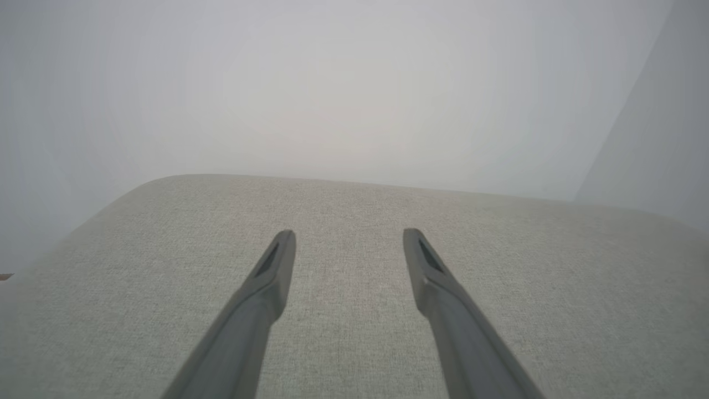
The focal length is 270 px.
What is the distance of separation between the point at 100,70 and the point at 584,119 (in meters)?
1.10

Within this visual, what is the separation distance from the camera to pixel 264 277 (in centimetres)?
7.8

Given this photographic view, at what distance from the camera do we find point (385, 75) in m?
0.58

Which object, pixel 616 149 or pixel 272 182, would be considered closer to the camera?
pixel 272 182

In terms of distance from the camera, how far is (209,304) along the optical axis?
23.2 cm

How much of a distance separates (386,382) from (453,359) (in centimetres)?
16.5

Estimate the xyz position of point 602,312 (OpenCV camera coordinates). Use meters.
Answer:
(0.246, 0.123, 0.255)

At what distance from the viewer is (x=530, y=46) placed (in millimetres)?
560

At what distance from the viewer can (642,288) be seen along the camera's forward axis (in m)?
0.29

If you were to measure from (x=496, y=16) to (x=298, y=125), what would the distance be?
0.46 metres

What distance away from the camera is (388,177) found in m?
0.69

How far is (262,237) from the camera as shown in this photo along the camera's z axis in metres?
0.32

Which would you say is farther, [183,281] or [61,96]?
[61,96]

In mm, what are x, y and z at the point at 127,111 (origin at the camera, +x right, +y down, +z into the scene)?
(-505, -174, 588)

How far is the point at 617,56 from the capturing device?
1.883ft

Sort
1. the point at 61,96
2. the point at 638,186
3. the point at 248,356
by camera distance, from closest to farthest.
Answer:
1. the point at 248,356
2. the point at 61,96
3. the point at 638,186

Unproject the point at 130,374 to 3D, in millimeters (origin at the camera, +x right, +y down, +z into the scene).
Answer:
(-156, 131, 179)

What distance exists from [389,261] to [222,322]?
0.792 feet

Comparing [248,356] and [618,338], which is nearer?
[248,356]

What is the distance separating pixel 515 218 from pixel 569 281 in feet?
0.43

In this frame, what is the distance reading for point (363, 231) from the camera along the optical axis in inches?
13.37

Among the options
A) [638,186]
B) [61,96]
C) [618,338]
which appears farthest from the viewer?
[638,186]

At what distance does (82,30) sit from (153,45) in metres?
0.14
